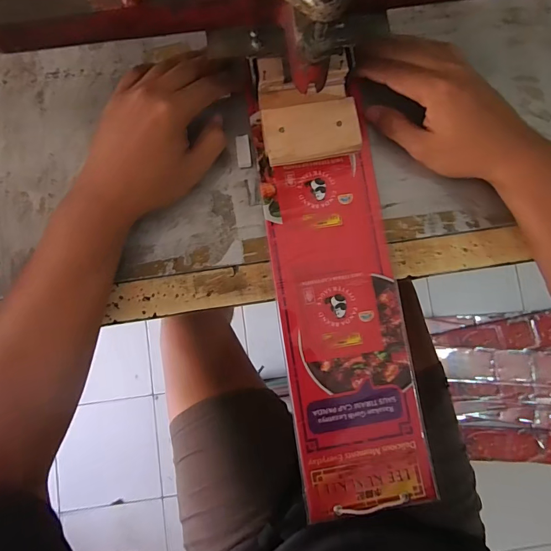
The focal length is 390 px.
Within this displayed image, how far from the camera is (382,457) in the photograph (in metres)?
0.334

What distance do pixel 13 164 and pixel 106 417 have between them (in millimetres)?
1057

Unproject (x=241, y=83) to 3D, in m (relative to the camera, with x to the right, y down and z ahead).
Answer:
(-0.032, -0.178, 0.363)

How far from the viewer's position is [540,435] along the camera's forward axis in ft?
4.092

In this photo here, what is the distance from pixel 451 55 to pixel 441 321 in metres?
1.049

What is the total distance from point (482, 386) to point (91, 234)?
1.279 metres

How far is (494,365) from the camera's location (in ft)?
4.027

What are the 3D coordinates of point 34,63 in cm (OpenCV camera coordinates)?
(-22.6, -19.9, 36.7)

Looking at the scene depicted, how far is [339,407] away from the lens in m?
0.338

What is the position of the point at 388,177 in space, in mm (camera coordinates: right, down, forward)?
(106, -92, 366)

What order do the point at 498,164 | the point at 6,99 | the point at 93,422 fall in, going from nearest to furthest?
the point at 498,164 → the point at 6,99 → the point at 93,422

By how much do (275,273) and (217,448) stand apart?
0.366 m

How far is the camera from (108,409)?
48.01 inches

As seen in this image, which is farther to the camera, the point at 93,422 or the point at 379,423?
the point at 93,422

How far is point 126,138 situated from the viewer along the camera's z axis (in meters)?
0.293

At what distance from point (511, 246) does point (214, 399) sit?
0.450 metres

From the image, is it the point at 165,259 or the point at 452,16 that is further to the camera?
the point at 452,16

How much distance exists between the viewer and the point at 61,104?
1.191ft

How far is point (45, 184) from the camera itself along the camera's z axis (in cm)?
35.4

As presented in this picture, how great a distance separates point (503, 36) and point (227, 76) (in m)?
0.275

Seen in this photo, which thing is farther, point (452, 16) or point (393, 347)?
point (452, 16)

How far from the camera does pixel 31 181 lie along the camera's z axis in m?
0.353

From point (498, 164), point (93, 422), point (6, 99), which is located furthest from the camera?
point (93, 422)
